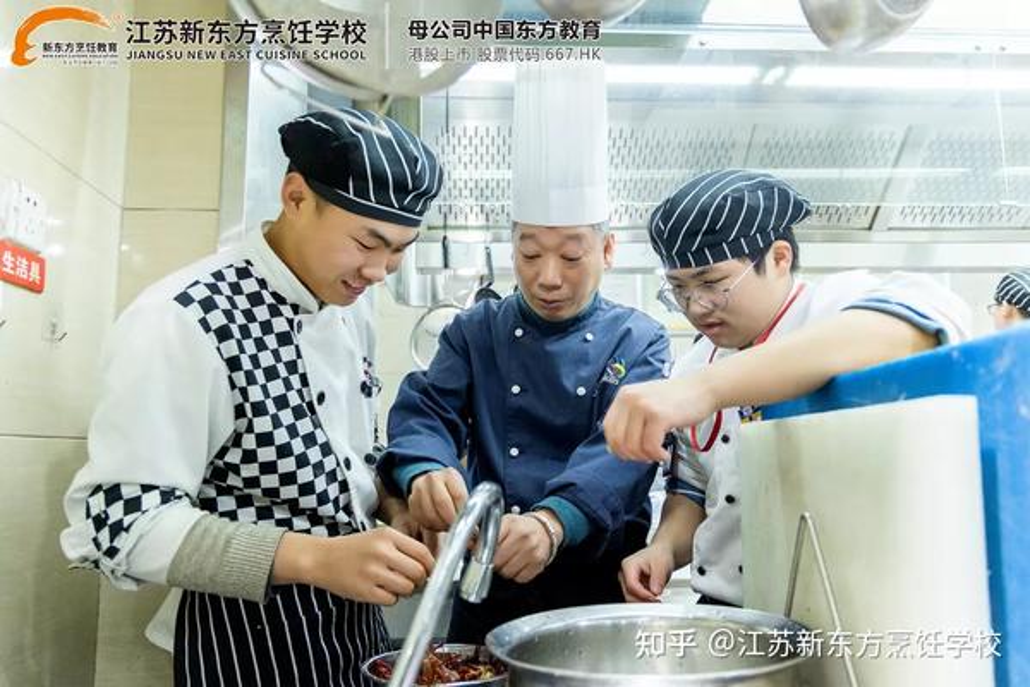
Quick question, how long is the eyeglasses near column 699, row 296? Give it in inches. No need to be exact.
6 inches.

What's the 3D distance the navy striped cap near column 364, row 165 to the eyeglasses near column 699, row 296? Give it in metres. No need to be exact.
0.55 metres.

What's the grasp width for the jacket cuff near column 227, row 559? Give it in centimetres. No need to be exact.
9 centimetres.

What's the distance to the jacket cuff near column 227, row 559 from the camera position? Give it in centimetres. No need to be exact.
146 centimetres.

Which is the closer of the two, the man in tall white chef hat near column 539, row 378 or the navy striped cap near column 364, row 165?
The navy striped cap.

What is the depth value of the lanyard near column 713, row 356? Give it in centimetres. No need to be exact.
195 centimetres.

